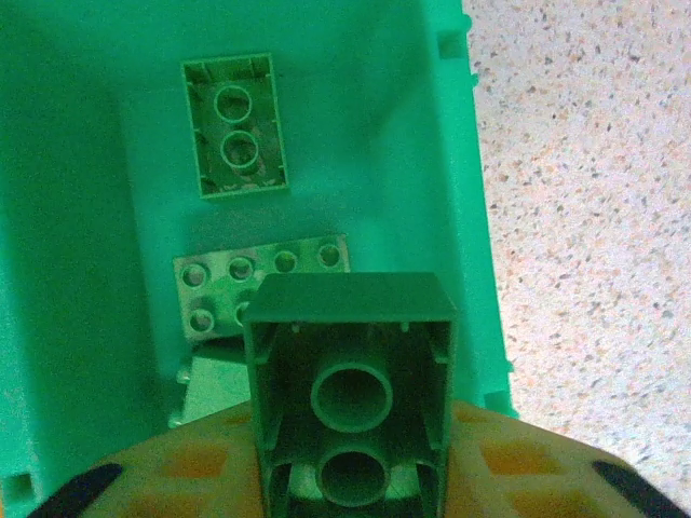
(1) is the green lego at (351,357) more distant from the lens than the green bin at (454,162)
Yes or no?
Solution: no
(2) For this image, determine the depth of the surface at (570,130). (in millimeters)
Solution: 186 mm
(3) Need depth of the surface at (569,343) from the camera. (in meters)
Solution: 0.191 m
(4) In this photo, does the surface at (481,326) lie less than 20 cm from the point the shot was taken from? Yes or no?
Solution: yes
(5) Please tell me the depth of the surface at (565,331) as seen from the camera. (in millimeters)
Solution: 191 mm
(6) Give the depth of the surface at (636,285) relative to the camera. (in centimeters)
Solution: 19.3 cm
